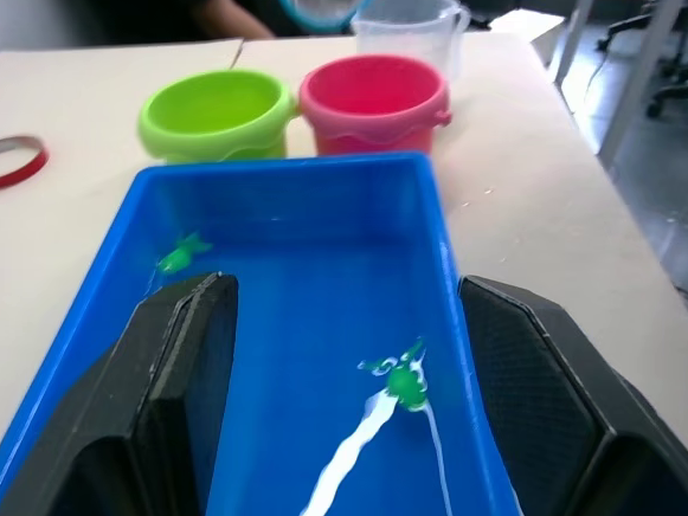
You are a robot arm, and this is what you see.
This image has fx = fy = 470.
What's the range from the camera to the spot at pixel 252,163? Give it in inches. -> Maybe 12.6 in.
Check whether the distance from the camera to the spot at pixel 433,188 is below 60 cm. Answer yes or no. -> Yes.
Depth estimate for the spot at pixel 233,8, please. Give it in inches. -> About 35.3 in from the camera.
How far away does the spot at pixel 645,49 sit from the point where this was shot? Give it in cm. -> Roughly 115.6 cm from the viewpoint.
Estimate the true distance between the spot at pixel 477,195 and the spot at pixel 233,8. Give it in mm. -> Best guess: 735 mm.
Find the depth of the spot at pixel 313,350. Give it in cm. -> I'd estimate 27.7 cm.
